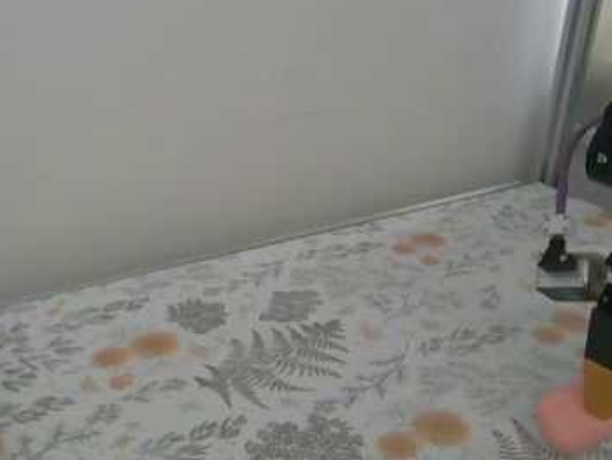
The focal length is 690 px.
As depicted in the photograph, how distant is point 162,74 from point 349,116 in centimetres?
25.0

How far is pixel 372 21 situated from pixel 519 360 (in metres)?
0.431

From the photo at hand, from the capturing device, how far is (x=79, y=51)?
0.658m

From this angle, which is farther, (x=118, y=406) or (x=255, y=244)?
(x=255, y=244)

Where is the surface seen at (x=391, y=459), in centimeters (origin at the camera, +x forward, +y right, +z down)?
(48.4, 6.0, 16.1)

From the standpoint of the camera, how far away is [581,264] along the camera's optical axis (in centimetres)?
51.7

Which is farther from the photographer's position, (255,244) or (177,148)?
(255,244)

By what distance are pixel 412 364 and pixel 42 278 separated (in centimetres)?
40.0

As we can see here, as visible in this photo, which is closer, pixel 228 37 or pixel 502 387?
pixel 502 387

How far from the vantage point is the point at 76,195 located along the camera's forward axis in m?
0.708

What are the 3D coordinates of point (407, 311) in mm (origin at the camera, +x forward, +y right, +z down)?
(667, 96, 78)

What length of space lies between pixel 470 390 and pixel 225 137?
15.30 inches

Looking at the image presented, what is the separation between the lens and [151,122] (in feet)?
2.374

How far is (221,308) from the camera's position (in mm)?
660

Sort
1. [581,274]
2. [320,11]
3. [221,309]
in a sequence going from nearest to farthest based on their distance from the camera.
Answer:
[581,274]
[221,309]
[320,11]

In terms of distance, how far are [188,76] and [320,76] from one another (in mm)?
165

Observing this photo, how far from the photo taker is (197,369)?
1.866 feet

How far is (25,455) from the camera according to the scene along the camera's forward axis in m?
0.468

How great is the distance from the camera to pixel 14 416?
1.655ft

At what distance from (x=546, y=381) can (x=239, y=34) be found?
45.7 cm

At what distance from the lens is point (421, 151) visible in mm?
942

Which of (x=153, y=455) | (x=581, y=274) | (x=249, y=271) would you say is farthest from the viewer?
(x=249, y=271)

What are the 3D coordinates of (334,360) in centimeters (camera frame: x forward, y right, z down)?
(58.8, 2.3, 11.2)
